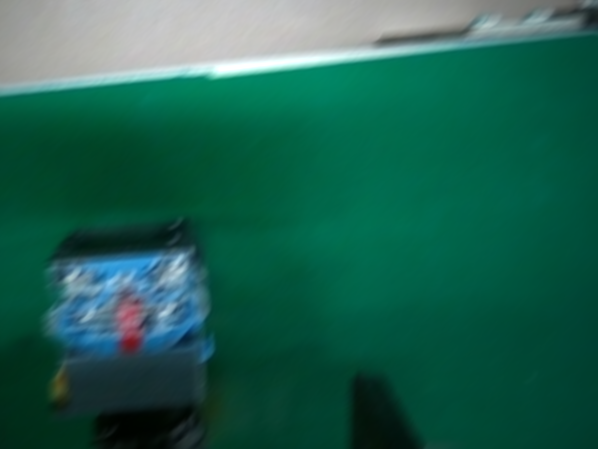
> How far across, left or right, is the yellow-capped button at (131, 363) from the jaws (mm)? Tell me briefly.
Looks like 9 mm to the left.
